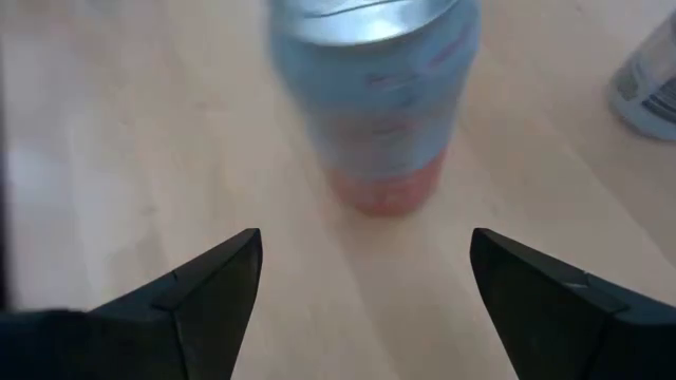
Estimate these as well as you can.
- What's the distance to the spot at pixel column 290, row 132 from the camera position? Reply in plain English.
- The depth at the spot at pixel column 290, row 132 is 217 mm.
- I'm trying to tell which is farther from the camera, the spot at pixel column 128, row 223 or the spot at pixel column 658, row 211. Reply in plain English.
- Comparing how far the spot at pixel column 128, row 223 and the spot at pixel column 658, row 211 are from the camera, the farther is the spot at pixel column 128, row 223.
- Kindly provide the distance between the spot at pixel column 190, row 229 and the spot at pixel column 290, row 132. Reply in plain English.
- distance from the spot at pixel column 190, row 229 to the spot at pixel column 290, row 132 is roughly 84 mm
